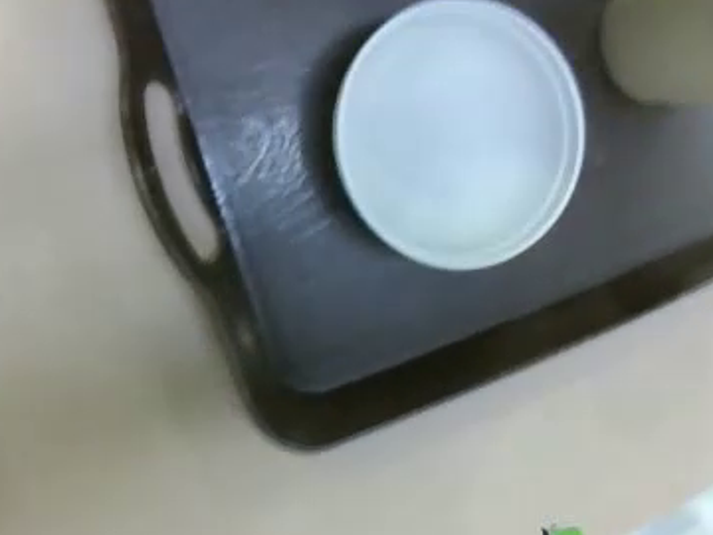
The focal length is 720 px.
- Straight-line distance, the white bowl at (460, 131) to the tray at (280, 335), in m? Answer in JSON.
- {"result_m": 0.136}
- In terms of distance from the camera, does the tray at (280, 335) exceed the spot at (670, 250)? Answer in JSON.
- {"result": false}
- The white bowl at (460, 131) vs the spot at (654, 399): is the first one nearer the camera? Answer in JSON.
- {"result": true}
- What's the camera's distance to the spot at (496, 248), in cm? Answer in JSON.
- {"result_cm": 35.6}
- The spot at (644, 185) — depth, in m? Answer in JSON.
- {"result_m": 0.408}
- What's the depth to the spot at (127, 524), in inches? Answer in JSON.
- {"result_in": 13.5}
